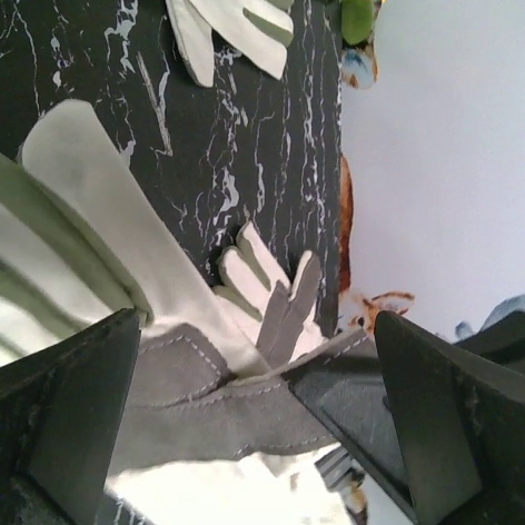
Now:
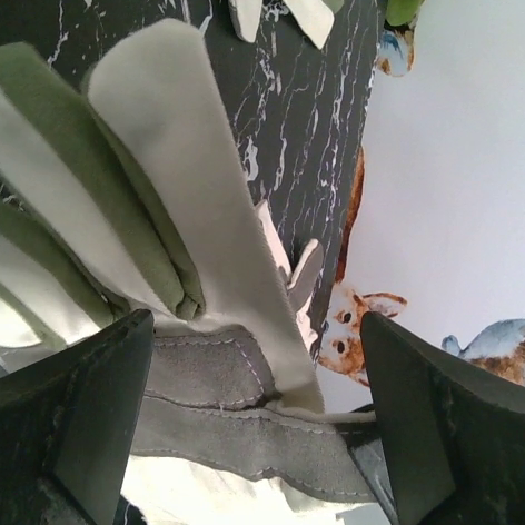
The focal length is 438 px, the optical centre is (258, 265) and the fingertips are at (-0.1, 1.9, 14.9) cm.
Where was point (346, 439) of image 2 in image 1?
[289, 384]
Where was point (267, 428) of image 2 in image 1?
[231, 405]
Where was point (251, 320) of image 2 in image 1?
[193, 316]
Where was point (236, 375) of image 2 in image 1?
[193, 365]
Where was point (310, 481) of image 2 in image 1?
[279, 441]
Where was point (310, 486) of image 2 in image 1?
[281, 446]
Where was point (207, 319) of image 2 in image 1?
[157, 324]
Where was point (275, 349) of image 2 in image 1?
[219, 336]
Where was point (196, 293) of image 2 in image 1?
[143, 303]
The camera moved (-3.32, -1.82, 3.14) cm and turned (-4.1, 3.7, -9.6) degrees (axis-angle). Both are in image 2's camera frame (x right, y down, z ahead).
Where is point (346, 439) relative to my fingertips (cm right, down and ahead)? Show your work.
Match in image 1: (289, 384)
Lens distortion: small
Without the rotation = (289, 384) rotated by (4.1, -3.7, 9.6) degrees = (243, 352)
Shift in x = 243 - 346 = -103 px
Pixels from centre = 243 - 258 = -15 px
Depth = (focal length * move right - pixels from centre * move ahead) / shift = (438 * (-3.32) - (-15) * 3.14) / (-103) = (-1454.16 - (-47.1)) / (-103) = -1407.06 / (-103) = 13.7 cm
Right of the camera = (x - centre x) * depth / focal length = (346 - 258) * 13.7 / 438 = 2.8 cm
Down from the camera = (y - centre y) * depth / focal length = (439 - 265) * 13.7 / 438 = 5.4 cm
Offset = (right, down, depth) - fingertips = (2.8, 5.4, 13.7) - (-0.1, 1.9, 14.9) = (2.9, 3.5, -1.2) cm
Between the fingers? maybe
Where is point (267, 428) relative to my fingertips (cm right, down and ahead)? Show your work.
Match in image 1: (231, 405)
Lens distortion: small
Without the rotation = (231, 405) rotated by (4.1, -3.7, 9.6) degrees = (183, 364)
Shift in x = 183 - 267 = -84 px
Pixels from centre = 183 - 258 = -75 px
Depth = (focal length * move right - pixels from centre * move ahead) / shift = (438 * (-3.32) - (-75) * 3.14) / (-84) = (-1454.16 - (-235.5)) / (-84) = -1218.66 / (-84) = 14.5 cm
Right of the camera = (x - centre x) * depth / focal length = (267 - 258) * 14.5 / 438 = 0.3 cm
Down from the camera = (y - centre y) * depth / focal length = (428 - 265) * 14.5 / 438 = 5.4 cm
Offset = (right, down, depth) - fingertips = (0.3, 5.4, 14.5) - (-0.1, 1.9, 14.9) = (0.4, 3.5, -0.4) cm
Between the fingers? no
